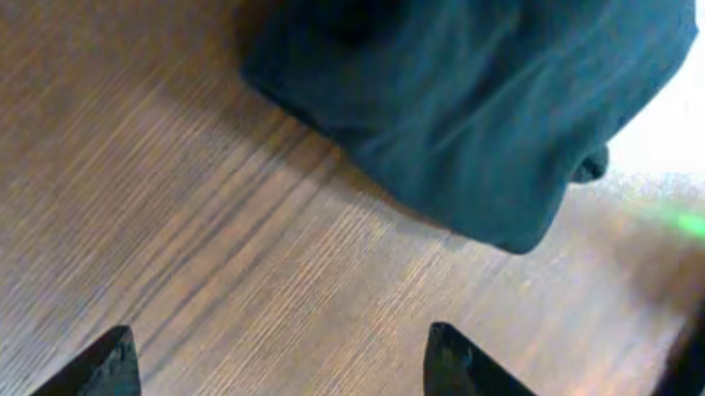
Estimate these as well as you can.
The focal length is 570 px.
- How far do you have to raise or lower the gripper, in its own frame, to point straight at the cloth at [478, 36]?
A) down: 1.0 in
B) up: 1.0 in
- B)
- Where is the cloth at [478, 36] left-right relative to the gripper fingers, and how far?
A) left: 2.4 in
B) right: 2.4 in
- B)
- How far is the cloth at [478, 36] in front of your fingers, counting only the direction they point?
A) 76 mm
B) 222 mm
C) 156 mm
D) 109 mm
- D)
